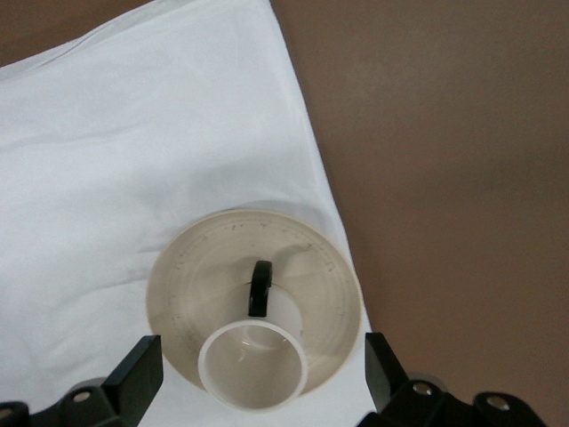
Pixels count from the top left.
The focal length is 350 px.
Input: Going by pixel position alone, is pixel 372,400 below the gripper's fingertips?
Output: Yes.
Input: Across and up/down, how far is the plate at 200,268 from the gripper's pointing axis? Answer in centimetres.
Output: The in-plane displacement from the gripper axis to the plate at 200,268 amounts to 8.1 centimeters left and 2.2 centimeters down.
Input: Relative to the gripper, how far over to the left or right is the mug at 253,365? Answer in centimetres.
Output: Laterally, the mug at 253,365 lies away from the gripper tips by 2.3 centimeters left.
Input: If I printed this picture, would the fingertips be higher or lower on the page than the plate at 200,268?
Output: In the picture, the fingertips appear lower than the plate at 200,268.
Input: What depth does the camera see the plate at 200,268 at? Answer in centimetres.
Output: Seen from the camera, the plate at 200,268 lies at a depth of 37.4 centimeters.
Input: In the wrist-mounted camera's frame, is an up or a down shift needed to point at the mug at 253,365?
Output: In this camera frame, the fingers aim at the mug at 253,365 once they move down.
